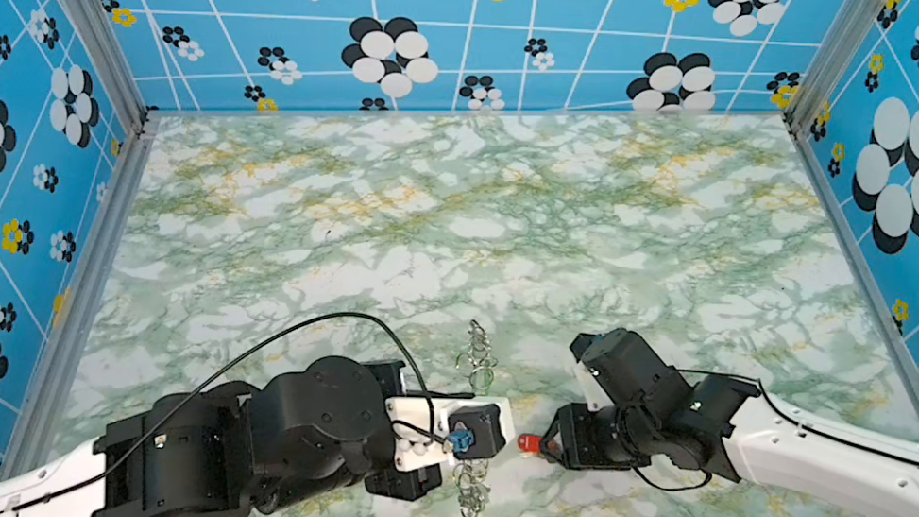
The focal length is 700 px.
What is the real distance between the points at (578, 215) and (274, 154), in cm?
50.9
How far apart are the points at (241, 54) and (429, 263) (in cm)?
47.9
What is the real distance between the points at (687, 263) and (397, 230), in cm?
43.7
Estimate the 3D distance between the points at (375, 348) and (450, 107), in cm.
49.0
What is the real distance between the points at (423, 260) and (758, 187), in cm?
55.7
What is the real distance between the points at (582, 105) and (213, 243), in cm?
67.6
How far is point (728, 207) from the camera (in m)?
1.100
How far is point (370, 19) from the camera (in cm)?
112.0
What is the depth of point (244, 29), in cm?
113.9
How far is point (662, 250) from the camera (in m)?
1.047
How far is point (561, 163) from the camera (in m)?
1.163
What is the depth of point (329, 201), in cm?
110.5
